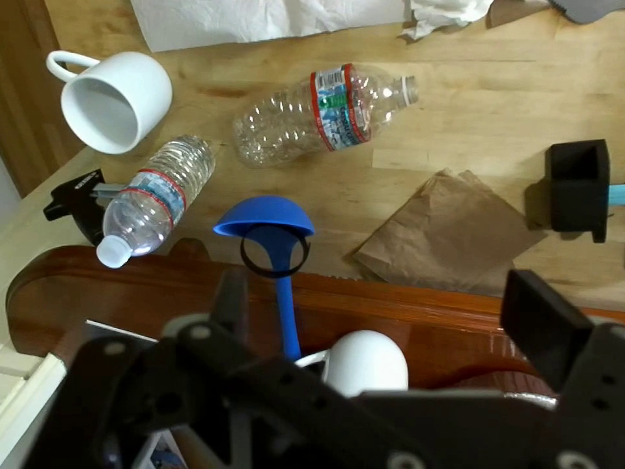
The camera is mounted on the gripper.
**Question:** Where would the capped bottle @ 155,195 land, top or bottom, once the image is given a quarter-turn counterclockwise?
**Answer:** bottom

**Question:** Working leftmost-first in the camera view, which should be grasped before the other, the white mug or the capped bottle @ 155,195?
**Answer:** the capped bottle

